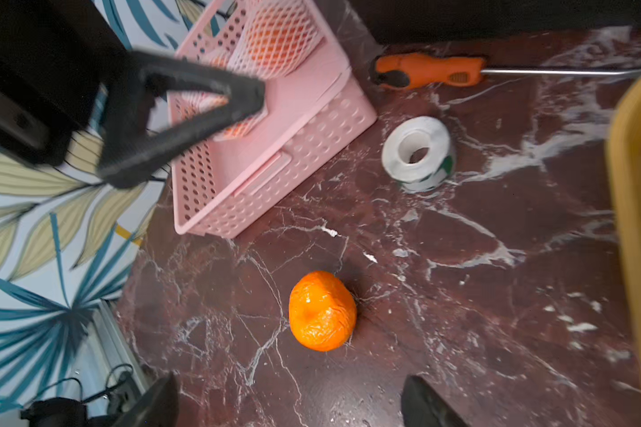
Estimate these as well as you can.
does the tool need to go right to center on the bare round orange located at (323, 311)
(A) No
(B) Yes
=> B
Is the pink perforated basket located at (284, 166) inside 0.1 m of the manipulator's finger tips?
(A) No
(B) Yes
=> A
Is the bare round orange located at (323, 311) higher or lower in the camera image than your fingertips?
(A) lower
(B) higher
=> B
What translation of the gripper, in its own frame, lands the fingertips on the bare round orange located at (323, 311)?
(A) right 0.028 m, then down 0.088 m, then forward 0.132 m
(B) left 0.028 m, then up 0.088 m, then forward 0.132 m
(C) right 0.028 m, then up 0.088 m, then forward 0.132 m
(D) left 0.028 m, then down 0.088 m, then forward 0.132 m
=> A
